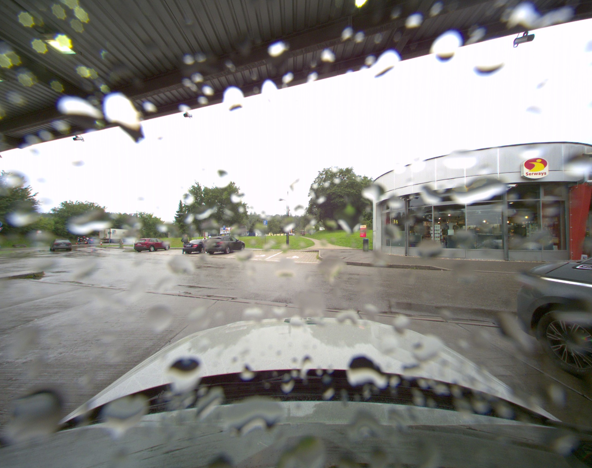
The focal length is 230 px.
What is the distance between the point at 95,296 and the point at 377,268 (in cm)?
949

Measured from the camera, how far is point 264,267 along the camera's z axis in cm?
1091

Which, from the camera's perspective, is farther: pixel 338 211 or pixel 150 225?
pixel 150 225

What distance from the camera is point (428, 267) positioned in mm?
9314

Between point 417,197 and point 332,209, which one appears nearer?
point 417,197

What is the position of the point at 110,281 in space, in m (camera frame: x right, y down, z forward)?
(-6.46, 1.62, 7.96)

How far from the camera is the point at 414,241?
14.0m

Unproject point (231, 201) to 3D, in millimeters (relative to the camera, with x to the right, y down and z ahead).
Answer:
(-15361, -7481, 53530)

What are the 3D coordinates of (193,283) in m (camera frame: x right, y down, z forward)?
(-3.34, 1.60, 7.37)

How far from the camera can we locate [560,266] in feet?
8.17

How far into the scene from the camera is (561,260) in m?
2.48

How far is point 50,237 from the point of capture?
164ft

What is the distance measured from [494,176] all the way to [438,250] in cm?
433

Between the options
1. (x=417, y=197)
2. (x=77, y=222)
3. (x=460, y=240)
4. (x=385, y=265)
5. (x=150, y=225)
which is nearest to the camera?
(x=385, y=265)

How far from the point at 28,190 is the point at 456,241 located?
6620cm

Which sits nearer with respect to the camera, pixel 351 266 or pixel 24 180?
pixel 351 266

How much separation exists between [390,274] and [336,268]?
92.6 inches

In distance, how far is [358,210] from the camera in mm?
43509

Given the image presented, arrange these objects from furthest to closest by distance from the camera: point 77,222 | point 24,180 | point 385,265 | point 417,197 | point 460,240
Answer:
point 77,222 → point 24,180 → point 417,197 → point 460,240 → point 385,265

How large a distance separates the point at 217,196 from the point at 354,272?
1910 inches

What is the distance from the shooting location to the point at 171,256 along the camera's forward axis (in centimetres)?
2002

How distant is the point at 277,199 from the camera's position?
22122 millimetres

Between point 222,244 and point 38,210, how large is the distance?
50999 mm
